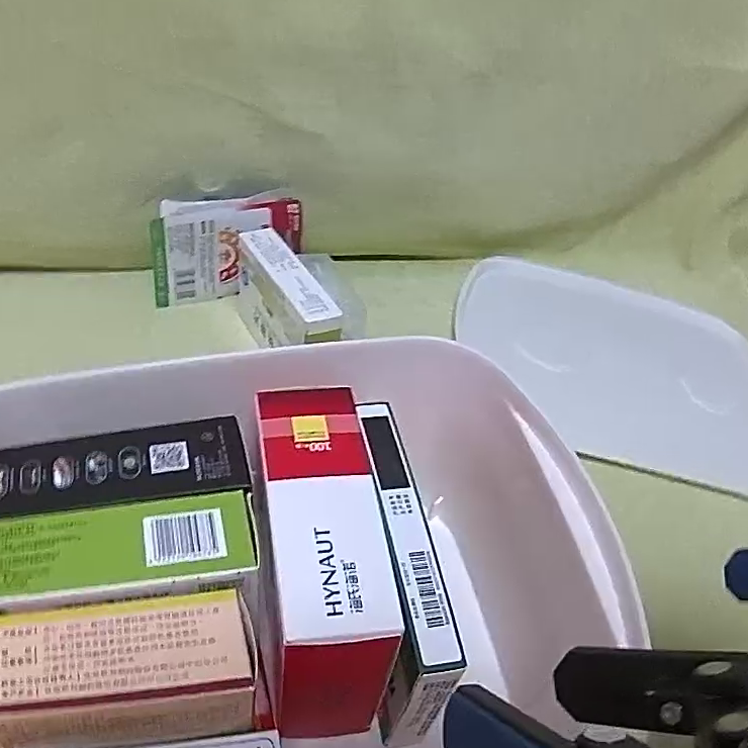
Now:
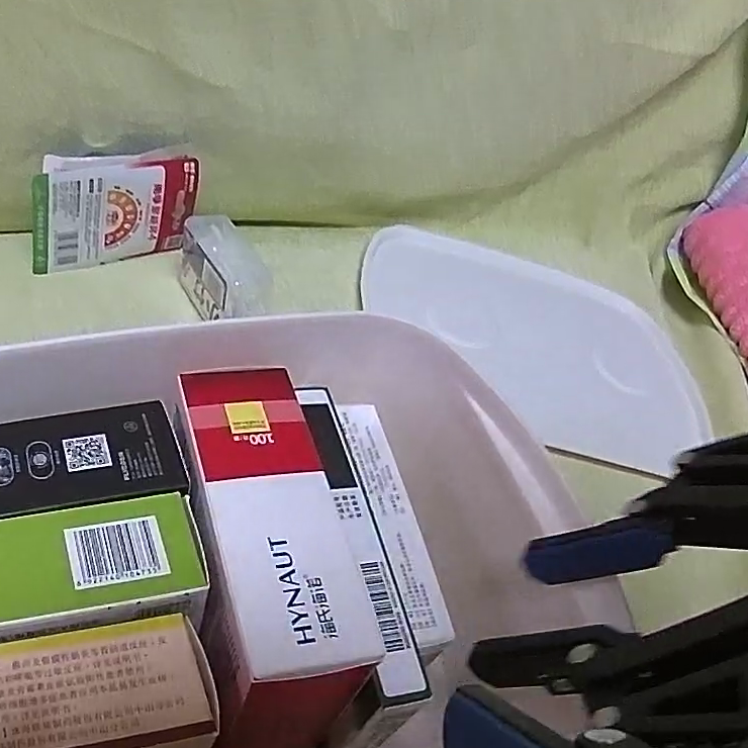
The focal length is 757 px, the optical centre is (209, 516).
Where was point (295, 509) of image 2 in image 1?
[343, 505]
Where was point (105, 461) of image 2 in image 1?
[183, 464]
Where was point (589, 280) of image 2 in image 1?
[686, 304]
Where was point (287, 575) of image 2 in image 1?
[326, 559]
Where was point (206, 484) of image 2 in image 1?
[268, 483]
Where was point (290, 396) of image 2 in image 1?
[351, 411]
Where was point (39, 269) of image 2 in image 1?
[162, 302]
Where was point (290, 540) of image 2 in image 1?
[333, 530]
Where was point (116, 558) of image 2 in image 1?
[183, 542]
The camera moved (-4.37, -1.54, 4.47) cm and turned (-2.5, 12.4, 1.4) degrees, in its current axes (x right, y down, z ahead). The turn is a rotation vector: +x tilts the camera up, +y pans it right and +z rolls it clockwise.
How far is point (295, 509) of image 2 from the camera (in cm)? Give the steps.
In image 1: (343, 505)
Lens distortion: small
Without the rotation = (343, 505) rotated by (2.5, -12.4, -1.4) degrees = (177, 471)
Disparity in x = 177 - 295 = -118 px
Pixels from centre = 177 - 209 = -32 px
Depth = (focal length * move right - pixels from centre * move ahead) / disparity = (757 * (-4.37) - (-32) * 4.47) / (-118) = (-3308.09 - (-143.04)) / (-118) = -3165.05 / (-118) = 26.8 cm
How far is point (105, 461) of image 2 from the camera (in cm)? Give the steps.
In image 1: (183, 464)
Lens distortion: small
Without the rotation = (183, 464) rotated by (2.5, -12.4, -1.4) degrees = (13, 431)
Disparity in x = 13 - 105 = -92 px
Pixels from centre = 13 - 209 = -196 px
Depth = (focal length * move right - pixels from centre * move ahead) / disparity = (757 * (-4.37) - (-196) * 4.47) / (-92) = (-3308.09 - (-876.12)) / (-92) = -2431.97 / (-92) = 26.4 cm
